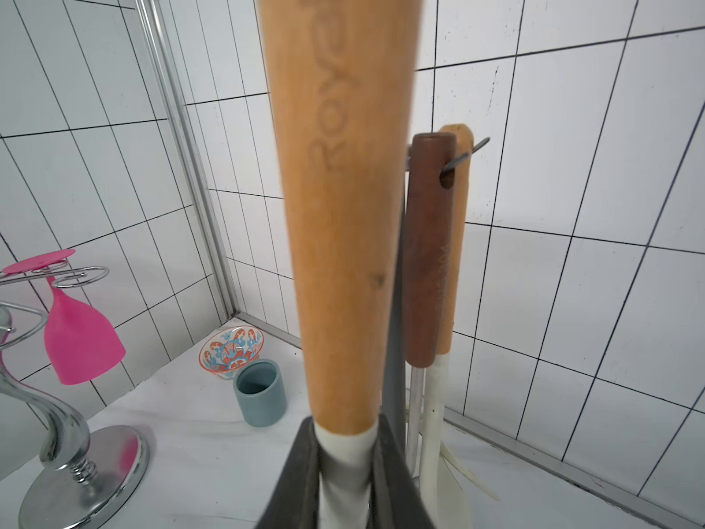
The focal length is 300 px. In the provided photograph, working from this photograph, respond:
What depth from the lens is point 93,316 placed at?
0.426 m

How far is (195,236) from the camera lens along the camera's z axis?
2.220ft

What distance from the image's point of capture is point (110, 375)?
0.583 meters

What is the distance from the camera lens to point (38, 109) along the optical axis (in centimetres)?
42.8

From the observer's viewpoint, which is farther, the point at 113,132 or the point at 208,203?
the point at 208,203

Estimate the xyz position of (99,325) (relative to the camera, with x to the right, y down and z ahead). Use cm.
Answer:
(-37.9, 8.6, 42.9)

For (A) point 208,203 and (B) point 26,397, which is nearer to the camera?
(B) point 26,397

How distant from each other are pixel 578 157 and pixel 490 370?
28.0 cm

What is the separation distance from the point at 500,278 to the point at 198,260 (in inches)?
25.14

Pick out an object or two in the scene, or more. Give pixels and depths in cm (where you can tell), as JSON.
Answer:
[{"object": "brown-handled utensil", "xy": [429, 256], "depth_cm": 14.0}, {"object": "pink glass", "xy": [79, 340]}]

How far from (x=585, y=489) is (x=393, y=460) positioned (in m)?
0.496

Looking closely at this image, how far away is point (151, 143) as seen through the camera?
22.20 inches

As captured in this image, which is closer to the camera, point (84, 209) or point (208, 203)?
point (84, 209)

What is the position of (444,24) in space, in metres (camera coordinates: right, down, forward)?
(0.094, -0.231, 0.308)

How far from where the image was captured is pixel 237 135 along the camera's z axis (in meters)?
0.540

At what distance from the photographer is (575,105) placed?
0.906ft

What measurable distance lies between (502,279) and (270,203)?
1.350ft

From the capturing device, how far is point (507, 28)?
282 millimetres
